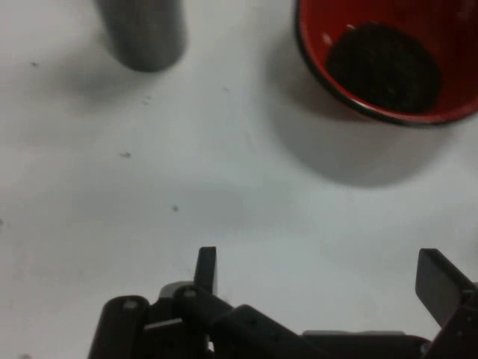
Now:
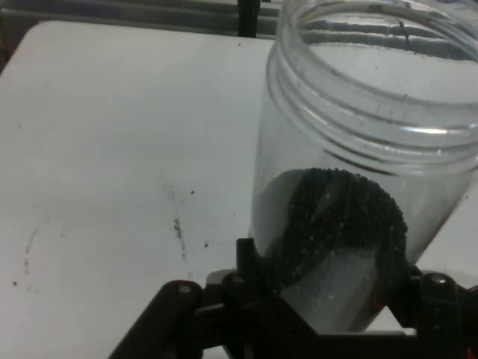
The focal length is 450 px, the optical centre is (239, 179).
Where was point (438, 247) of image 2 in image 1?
out of view
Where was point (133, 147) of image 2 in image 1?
out of view
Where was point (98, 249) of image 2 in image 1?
out of view
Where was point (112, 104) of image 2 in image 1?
out of view
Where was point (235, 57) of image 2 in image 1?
out of view
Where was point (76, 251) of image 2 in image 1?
out of view
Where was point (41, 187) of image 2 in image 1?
out of view
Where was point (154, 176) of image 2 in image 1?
out of view
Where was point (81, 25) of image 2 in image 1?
out of view
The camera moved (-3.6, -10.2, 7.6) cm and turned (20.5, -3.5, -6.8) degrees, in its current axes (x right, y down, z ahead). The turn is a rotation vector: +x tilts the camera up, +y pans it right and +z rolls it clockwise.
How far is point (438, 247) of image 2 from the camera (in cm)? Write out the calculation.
In image 1: out of view, so can't triangulate
Depth by eye: about 38.0 cm
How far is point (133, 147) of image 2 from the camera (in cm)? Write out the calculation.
In image 1: out of view, so can't triangulate
Depth by eye: about 43.6 cm
